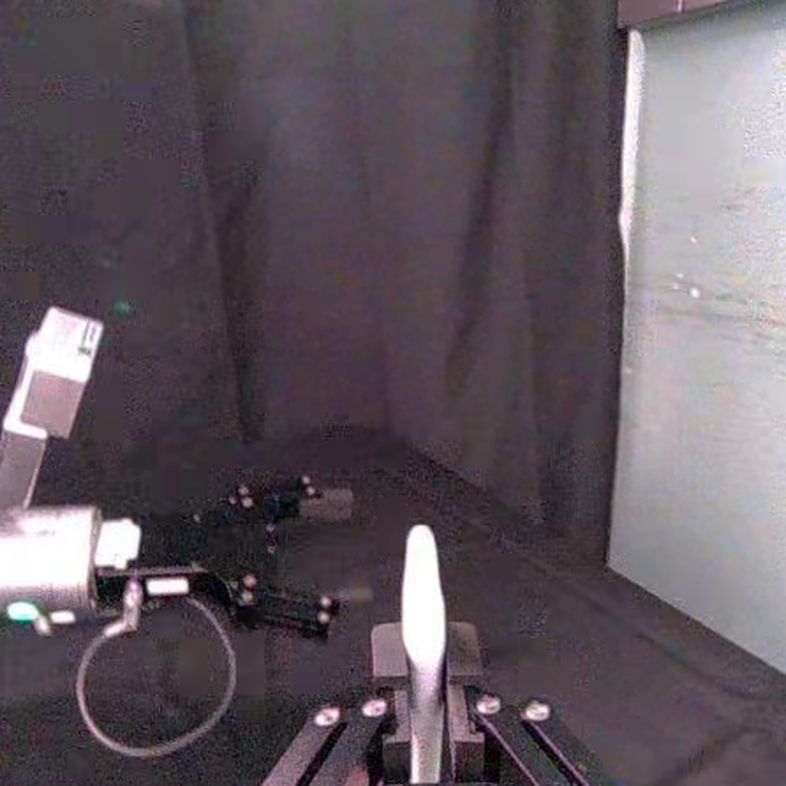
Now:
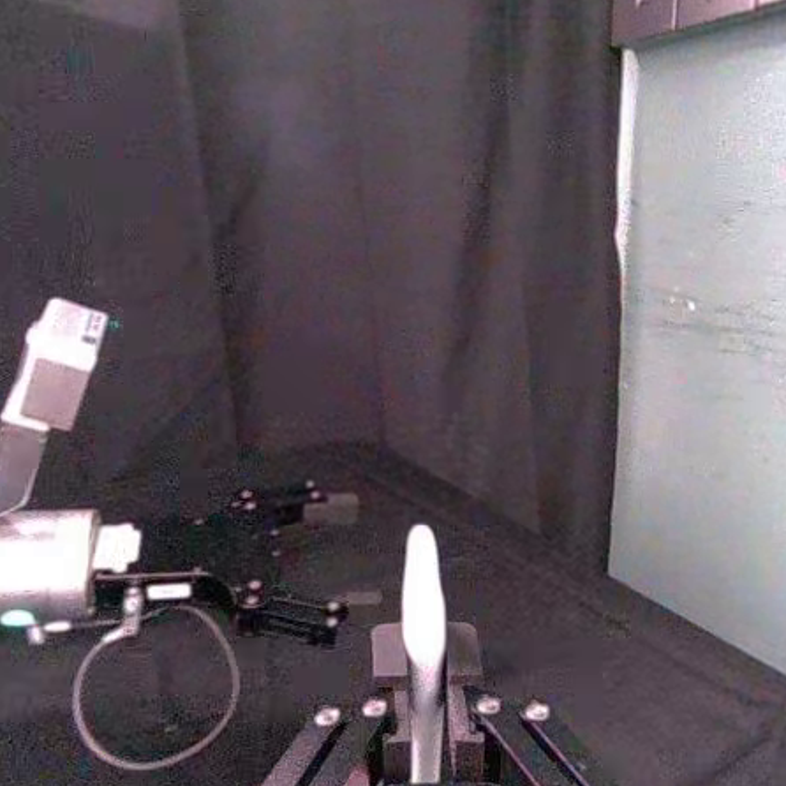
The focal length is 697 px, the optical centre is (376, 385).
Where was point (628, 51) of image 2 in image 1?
[634, 33]
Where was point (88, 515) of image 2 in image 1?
[89, 513]
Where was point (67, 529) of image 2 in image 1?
[69, 527]
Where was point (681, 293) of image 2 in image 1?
[684, 280]
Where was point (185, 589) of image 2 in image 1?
[184, 584]
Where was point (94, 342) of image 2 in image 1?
[89, 353]
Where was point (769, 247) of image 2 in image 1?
[773, 235]
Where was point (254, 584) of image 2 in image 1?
[250, 580]
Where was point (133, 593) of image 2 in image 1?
[133, 588]
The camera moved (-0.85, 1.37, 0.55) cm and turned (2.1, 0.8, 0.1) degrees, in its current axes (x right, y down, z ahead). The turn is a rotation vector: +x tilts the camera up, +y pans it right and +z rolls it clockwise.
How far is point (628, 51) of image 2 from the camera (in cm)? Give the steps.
Match in image 1: (634, 33)
Lens distortion: small
Without the rotation = (634, 33) rotated by (-2.1, -0.8, -0.1) degrees = (618, 66)
Disparity in y = 66 − 51 = 15 px
Pixels from centre = 66 − 385 = -319 px
Depth = (focal length × move down − pixels from centre × move ahead) ÷ disparity = (697 × 1.37 − (-319) × 0.55) ÷ 15 = (954.89 − (-175.45)) ÷ 15 = 1130.34 ÷ 15 = 75.4 cm
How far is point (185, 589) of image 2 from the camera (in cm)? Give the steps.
Match in image 1: (184, 584)
Lens distortion: small
Without the rotation = (184, 584) rotated by (-2.1, -0.8, -0.1) degrees = (172, 613)
Disparity in y = 613 − 589 = 24 px
Pixels from centre = 613 − 385 = 228 px
Depth = (focal length × move down − pixels from centre × move ahead) ÷ disparity = (697 × 1.37 − 228 × 0.55) ÷ 24 = (954.89 − 125.4) ÷ 24 = 829.49 ÷ 24 = 34.6 cm
